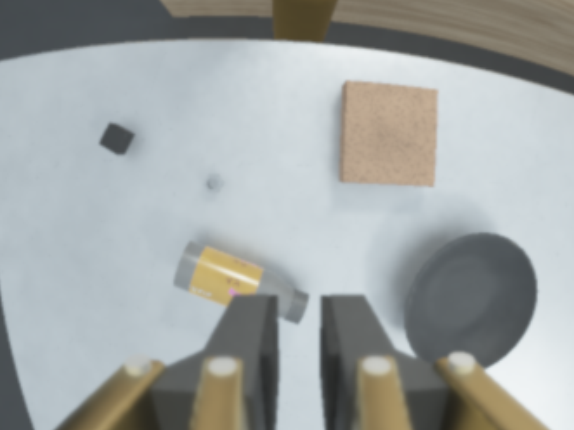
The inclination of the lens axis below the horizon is 82°.
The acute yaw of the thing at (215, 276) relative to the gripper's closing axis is 22°.
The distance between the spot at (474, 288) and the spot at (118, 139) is 14.5 in.
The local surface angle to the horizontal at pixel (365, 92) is 0°.
